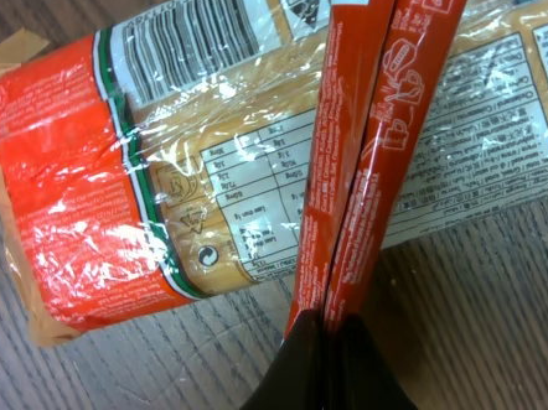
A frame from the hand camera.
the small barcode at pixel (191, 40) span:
3cm
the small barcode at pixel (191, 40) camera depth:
10cm
